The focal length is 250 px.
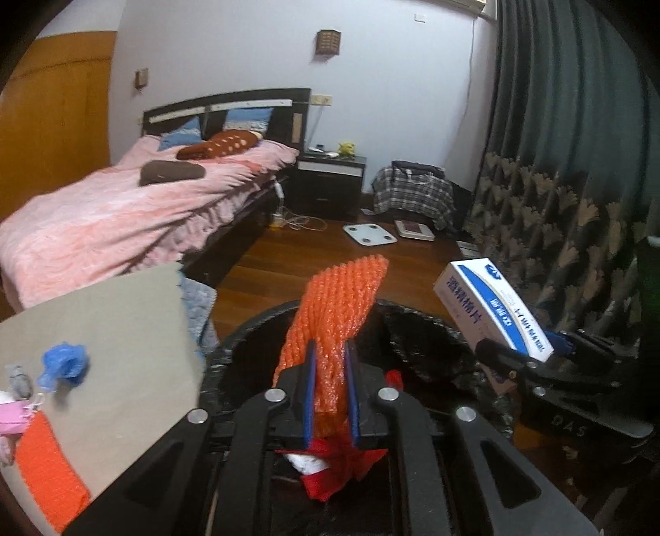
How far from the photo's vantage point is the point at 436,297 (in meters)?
1.224

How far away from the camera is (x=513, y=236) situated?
1.137 m

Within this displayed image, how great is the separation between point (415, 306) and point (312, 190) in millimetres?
1119

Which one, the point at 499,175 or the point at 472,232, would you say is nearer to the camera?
the point at 499,175

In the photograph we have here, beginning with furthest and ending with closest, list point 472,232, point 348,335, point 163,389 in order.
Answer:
point 472,232 → point 163,389 → point 348,335

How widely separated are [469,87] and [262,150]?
5.740ft

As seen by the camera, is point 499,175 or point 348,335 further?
point 499,175

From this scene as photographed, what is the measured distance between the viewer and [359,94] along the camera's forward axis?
1.599 m

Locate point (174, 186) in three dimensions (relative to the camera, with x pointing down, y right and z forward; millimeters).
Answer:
(-366, -601, 795)

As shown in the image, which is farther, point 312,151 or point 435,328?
point 312,151

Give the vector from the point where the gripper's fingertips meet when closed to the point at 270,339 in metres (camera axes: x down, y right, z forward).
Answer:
(0.041, -0.075, 0.181)

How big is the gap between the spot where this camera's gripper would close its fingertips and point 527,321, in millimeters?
150

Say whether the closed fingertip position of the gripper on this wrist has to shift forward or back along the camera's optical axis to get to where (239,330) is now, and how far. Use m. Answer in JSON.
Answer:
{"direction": "forward", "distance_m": 0.152}

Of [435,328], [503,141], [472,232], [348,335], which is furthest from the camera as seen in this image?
[472,232]

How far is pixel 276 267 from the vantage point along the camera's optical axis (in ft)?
4.289

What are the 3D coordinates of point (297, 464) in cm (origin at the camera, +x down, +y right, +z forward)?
(24.2, -4.3, 26.6)

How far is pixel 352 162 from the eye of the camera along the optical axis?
160.3 centimetres

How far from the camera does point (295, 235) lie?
1623mm

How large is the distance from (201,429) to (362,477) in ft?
0.993

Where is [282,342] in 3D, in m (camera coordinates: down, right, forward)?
(0.082, -0.063, 0.325)

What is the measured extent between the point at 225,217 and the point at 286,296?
475 millimetres

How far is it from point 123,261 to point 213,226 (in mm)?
521

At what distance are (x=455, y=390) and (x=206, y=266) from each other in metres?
0.997

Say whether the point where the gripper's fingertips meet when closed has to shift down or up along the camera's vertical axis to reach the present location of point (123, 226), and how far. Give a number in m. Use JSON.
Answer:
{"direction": "up", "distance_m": 0.198}

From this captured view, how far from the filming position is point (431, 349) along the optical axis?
33.5 cm

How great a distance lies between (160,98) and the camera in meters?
1.675

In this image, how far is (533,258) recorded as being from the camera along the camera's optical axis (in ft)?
3.091
